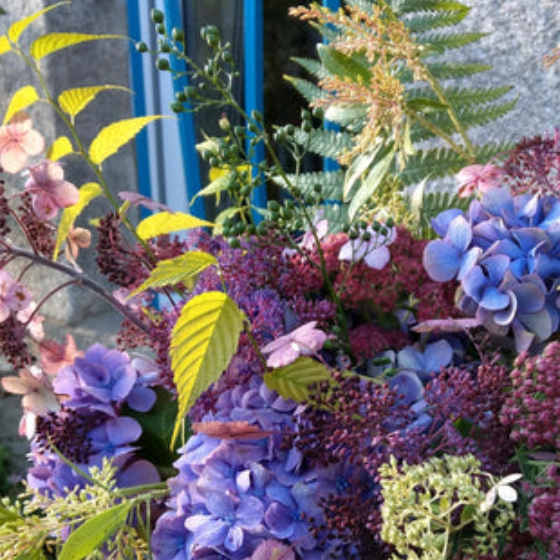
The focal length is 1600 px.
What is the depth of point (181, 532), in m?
0.94
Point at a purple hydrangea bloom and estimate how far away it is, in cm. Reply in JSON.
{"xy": [241, 535], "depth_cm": 89.5}
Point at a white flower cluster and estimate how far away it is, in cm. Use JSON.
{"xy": [441, 519], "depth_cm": 87.1}
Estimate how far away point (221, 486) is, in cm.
91.5
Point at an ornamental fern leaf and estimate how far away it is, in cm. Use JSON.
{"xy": [400, 62], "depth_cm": 101.8}
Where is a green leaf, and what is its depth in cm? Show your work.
Position in the image: (203, 345)
Edges: (176, 425), (221, 291)
Size in pixels = sqrt((221 - 176)^2 + (425 - 291)^2) = 141 px
Actual size ≈ 7.6 cm
Depth = focal length * actual size / size in pixels = 1600 * 7.6 / 141 = 86.2 cm
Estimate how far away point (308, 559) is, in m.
0.92
